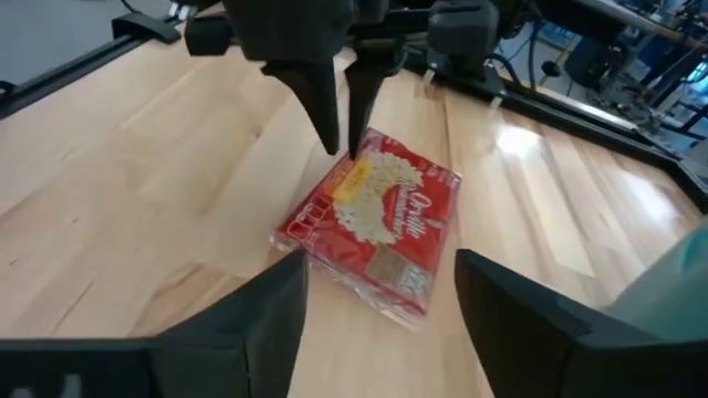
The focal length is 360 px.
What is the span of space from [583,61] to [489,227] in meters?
4.824

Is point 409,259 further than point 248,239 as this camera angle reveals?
Yes

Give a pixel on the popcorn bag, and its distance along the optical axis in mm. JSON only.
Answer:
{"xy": [371, 221], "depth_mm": 262}

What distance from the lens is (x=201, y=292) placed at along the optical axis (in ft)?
0.625

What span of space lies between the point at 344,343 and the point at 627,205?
1.371 feet

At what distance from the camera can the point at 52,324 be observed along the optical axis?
0.517 feet

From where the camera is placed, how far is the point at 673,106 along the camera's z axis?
375.9 cm

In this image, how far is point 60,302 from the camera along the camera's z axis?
0.164m

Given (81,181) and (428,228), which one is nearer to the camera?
(81,181)

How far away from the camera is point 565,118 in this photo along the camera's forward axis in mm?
533

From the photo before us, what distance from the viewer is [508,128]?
479 mm

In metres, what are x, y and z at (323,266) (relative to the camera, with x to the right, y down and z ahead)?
(-0.018, 0.042, 0.228)

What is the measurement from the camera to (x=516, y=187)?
14.82 inches

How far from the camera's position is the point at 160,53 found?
344 millimetres

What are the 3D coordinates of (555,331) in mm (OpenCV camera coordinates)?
(35, 22, 61)

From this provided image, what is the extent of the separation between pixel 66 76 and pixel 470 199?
351mm

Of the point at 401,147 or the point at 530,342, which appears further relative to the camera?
the point at 401,147

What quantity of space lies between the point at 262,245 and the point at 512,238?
216 mm
